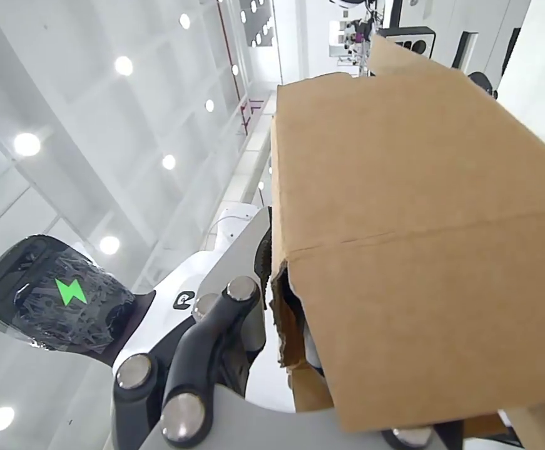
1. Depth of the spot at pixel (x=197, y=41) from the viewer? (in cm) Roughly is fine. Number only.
533
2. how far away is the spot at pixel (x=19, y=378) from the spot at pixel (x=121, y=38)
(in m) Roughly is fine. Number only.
4.23
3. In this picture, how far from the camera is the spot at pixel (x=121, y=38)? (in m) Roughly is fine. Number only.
4.11
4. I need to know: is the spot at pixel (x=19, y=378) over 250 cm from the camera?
yep
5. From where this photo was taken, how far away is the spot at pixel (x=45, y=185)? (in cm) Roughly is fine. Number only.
347
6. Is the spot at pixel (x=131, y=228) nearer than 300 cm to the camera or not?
nope
